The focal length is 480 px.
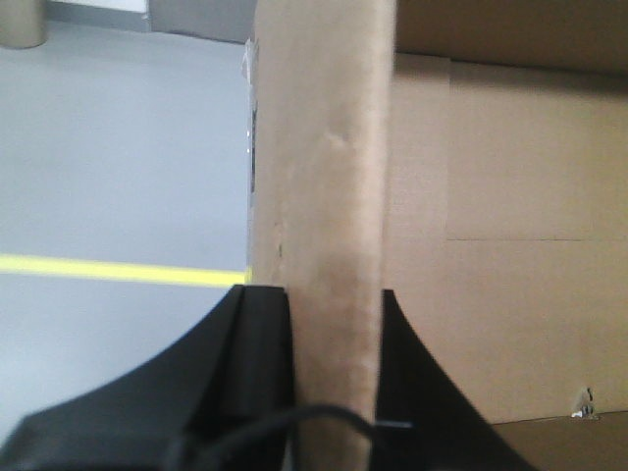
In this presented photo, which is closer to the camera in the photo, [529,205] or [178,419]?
[178,419]

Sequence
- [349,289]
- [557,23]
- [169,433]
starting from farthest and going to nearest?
[557,23] > [349,289] > [169,433]

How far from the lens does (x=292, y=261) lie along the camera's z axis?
0.114 meters

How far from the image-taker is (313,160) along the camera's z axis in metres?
0.103

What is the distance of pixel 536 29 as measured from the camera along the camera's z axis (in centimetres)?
30.7

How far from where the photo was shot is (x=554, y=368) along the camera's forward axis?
1.173ft

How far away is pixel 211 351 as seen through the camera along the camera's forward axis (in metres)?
0.082

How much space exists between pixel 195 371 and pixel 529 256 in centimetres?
34.1

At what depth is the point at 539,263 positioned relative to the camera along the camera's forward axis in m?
0.363

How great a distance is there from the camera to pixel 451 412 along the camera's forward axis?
0.233 feet

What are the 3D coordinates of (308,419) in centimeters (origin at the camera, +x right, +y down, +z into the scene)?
(0.1, 3.6, 8.6)

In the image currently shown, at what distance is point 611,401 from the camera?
1.207ft

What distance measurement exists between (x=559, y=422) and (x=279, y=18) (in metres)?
0.350

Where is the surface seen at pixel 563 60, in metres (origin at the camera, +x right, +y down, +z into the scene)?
(0.187, -0.111, 0.352)

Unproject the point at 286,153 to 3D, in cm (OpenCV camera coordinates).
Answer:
(-0.5, -1.7, 13.6)

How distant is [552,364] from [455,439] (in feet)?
1.128

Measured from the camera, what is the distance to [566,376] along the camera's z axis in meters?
0.361

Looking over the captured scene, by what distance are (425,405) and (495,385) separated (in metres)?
0.311

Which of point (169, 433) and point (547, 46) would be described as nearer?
point (169, 433)

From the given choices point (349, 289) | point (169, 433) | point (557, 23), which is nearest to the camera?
point (169, 433)

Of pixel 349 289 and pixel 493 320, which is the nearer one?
pixel 349 289

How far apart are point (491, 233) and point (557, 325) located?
3.31 inches

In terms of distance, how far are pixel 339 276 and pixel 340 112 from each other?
1.20 inches
